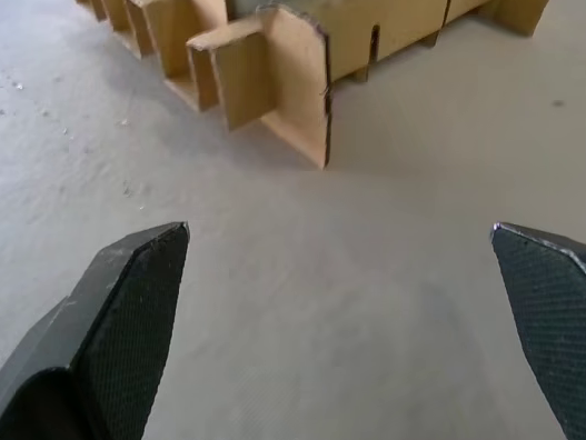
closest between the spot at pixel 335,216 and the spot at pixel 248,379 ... spot at pixel 248,379
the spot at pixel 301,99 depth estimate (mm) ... 141
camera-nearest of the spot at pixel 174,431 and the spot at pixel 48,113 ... spot at pixel 174,431
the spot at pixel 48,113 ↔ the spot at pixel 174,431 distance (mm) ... 130
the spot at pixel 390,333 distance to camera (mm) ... 114
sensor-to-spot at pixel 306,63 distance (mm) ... 131
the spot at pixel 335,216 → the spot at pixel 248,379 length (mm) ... 56
